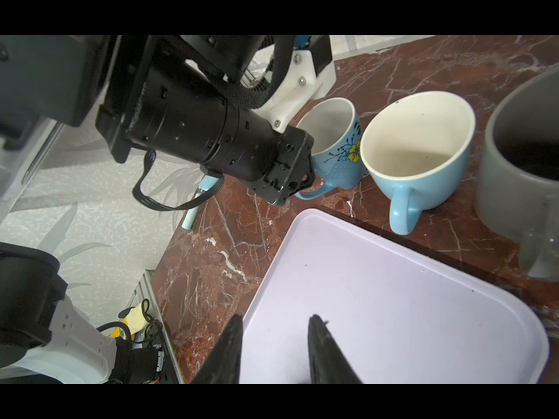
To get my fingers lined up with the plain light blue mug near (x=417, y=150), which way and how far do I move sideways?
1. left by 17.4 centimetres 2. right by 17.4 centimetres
2
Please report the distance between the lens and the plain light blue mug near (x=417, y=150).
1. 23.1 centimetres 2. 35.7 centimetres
1
